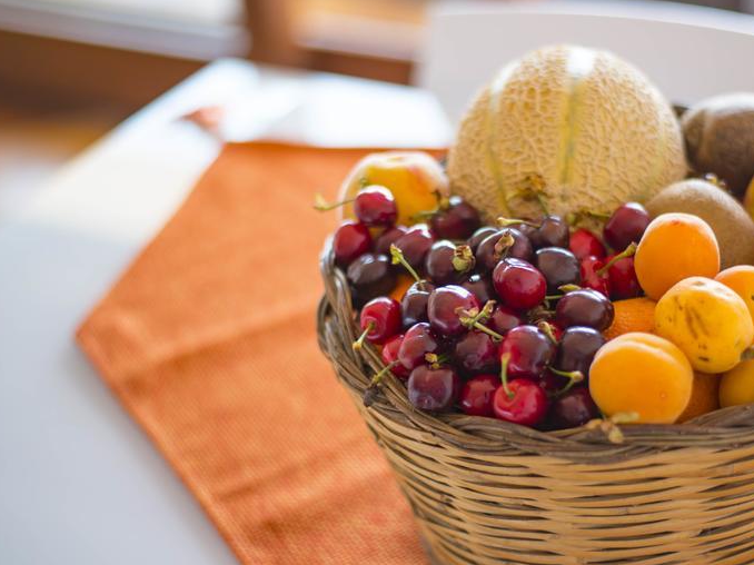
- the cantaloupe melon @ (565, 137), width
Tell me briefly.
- The cantaloupe melon @ (565, 137): about 12.0 cm.
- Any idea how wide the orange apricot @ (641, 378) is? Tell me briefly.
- About 3.9 cm, judging by the image.
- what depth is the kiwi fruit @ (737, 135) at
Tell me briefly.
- Depth: 74.5 cm.
